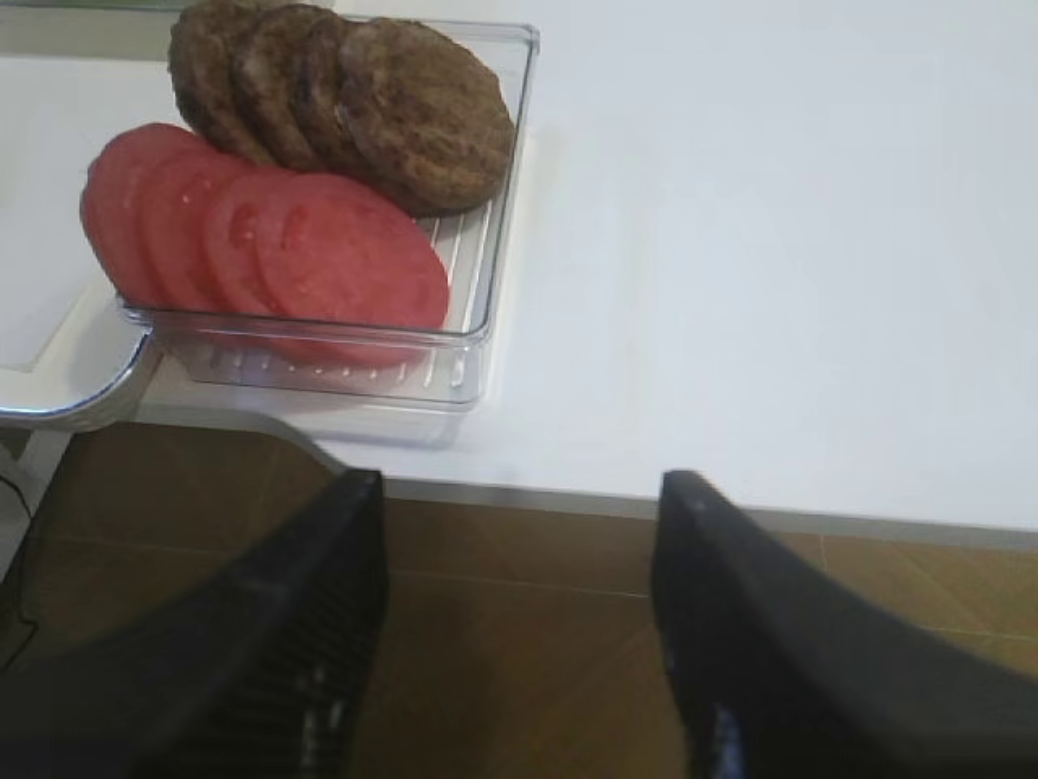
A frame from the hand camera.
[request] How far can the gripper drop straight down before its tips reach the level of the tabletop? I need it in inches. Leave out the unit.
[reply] 6.0
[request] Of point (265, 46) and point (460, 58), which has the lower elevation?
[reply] point (460, 58)
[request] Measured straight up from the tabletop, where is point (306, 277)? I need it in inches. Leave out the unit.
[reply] 1.5
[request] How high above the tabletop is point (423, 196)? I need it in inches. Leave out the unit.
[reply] 1.0
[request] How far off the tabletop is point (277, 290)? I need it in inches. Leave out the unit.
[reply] 1.7
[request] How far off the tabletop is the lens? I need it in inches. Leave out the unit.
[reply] 10.5
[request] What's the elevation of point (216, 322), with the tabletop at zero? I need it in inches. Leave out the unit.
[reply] 1.8
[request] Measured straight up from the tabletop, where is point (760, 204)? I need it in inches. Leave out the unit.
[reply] 0.0
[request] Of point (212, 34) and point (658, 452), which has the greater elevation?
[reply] point (212, 34)
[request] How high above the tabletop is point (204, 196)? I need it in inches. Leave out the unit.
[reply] 2.2
